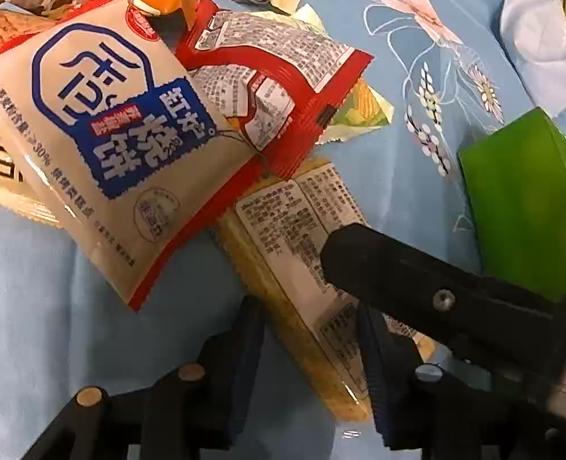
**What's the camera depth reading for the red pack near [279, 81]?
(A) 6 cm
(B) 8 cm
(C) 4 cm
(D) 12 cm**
(D)

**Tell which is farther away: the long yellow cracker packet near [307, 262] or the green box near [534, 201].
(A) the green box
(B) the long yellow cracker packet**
(A)

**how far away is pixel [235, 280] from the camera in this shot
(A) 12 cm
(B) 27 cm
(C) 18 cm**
(A)

